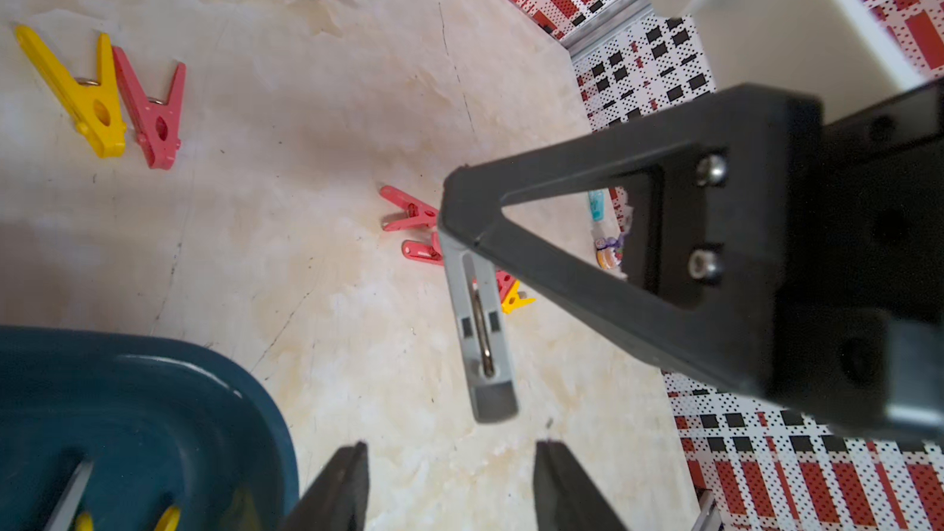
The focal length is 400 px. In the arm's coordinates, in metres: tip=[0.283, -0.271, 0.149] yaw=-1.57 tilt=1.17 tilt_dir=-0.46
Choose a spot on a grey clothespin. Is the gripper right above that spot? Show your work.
Grey clothespin: pixel (481, 329)
Spot straight below the gripper: (303, 467)
Offset right in the image ≈ -0.001 m
Offset up in the image ≈ 0.028 m
Image right, in the arm's axes = (cos(yaw), sin(yaw)) = (cos(-1.57), sin(-1.57)) = (0.001, -1.000)
Image up, in the arm's axes = (-sin(yaw), cos(yaw)) = (1.000, 0.001)
Move = offset right × image right + offset up × image up = -0.001 × (0.001, -1.000) + 0.028 × (1.000, 0.001) = (0.028, 0.001) m
New position = tip + move = (0.283, -0.271) + (0.028, 0.001) = (0.311, -0.270) m
Distance to move = √(0.028² + 0.001²) = 0.028 m
Lined up (within 0.02 m)? 0.028 ≥ 0.02, so no
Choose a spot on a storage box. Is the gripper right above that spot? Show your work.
Storage box: pixel (119, 410)
Spot straight below the gripper: (303, 467)
Offset right in the image ≈ -0.049 m
Offset up in the image ≈ 0.018 m
Image right, in the arm's axes = (cos(yaw), sin(yaw)) = (cos(-1.57), sin(-1.57)) = (0.001, -1.000)
Image up, in the arm's axes = (-sin(yaw), cos(yaw)) = (1.000, 0.001)
Move = offset right × image right + offset up × image up = -0.049 × (0.001, -1.000) + 0.018 × (1.000, 0.001) = (0.018, 0.049) m
New position = tip + move = (0.283, -0.271) + (0.018, 0.049) = (0.301, -0.222) m
Distance to move = √(0.018² + 0.049²) = 0.052 m
Lined up (within 0.02 m)? 0.052 ≥ 0.02, so no
